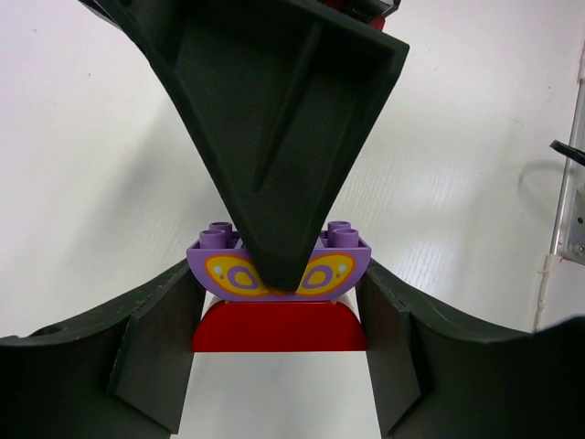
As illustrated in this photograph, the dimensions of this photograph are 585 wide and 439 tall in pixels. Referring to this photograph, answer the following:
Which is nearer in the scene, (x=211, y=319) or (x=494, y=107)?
(x=211, y=319)

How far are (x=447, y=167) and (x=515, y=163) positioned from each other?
74 mm

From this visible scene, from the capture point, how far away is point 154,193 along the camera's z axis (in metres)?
0.311

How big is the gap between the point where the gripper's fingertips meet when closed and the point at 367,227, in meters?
0.191

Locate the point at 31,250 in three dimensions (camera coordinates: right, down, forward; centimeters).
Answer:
(-21.6, 2.5, 29.0)

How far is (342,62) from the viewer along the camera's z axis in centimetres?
9.5

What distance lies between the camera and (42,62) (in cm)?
32.7

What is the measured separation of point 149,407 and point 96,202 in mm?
258

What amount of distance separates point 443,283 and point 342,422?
146 mm

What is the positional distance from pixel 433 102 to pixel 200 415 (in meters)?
0.357

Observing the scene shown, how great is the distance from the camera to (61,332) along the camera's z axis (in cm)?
7.3

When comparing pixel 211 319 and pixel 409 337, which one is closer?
pixel 409 337

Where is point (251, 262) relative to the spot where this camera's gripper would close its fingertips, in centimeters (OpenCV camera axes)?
(-0.8, -0.5, -3.3)

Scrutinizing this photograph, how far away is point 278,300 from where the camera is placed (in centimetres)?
12.5

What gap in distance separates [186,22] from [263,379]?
26.5cm

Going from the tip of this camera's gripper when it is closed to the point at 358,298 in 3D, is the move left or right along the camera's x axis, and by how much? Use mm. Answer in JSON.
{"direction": "right", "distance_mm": 32}

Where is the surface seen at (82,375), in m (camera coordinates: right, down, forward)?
(-0.038, 0.028, 0.063)

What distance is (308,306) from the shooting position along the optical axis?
12.6 cm

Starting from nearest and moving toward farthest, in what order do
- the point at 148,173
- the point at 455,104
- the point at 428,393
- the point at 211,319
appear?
the point at 428,393 < the point at 211,319 < the point at 148,173 < the point at 455,104

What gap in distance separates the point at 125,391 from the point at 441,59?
411mm

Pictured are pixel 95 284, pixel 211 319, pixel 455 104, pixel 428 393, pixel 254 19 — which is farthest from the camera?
pixel 455 104

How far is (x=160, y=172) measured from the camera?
0.316 metres

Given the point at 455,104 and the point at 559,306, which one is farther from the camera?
the point at 455,104

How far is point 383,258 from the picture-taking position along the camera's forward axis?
1.051 feet

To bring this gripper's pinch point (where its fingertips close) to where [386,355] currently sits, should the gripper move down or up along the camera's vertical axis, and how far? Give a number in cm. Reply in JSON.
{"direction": "down", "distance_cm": 2.0}

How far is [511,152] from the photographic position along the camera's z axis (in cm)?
36.0

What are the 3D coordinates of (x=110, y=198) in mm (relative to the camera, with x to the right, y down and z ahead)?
(-160, -18, 306)
